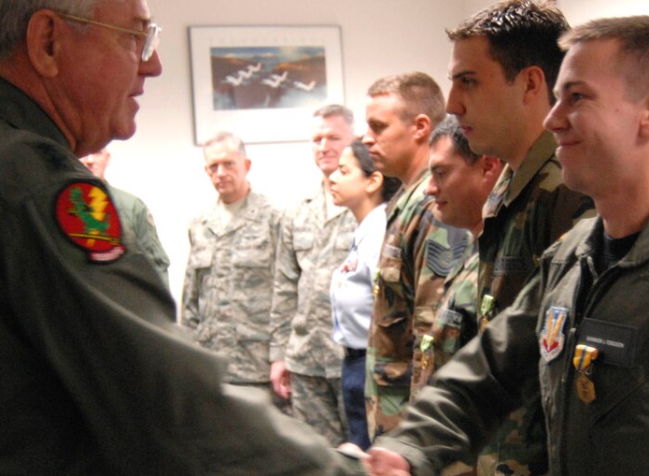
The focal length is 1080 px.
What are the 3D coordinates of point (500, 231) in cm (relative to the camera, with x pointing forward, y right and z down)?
(218, 36, -1)

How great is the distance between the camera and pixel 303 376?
14.7 ft

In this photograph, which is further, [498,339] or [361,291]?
[361,291]

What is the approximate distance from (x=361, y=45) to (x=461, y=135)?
17.0 feet

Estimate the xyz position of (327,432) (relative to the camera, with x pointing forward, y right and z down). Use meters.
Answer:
(4.43, 0.01, 0.80)

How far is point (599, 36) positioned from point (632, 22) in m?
0.05

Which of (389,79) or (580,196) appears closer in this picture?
(580,196)

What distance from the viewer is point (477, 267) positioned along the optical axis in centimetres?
230

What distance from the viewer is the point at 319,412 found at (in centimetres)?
446

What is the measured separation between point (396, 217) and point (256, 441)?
5.85 ft

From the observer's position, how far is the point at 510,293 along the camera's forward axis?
82.6 inches

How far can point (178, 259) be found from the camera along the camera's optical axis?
7268 millimetres

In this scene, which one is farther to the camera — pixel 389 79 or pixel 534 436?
pixel 389 79

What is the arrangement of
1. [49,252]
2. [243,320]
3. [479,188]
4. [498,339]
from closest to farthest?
[49,252] < [498,339] < [479,188] < [243,320]

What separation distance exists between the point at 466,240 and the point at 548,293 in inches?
41.2

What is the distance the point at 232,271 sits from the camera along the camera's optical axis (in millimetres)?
4892

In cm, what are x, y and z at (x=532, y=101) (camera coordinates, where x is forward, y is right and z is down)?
(223, 43, -28)

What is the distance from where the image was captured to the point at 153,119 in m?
7.15

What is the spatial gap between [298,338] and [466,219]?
1.92 m

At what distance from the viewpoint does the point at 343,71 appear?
7.62 m

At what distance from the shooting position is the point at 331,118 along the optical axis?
479cm

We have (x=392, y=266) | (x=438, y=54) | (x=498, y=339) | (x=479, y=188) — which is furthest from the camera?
(x=438, y=54)

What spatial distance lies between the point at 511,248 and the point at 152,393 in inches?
37.4
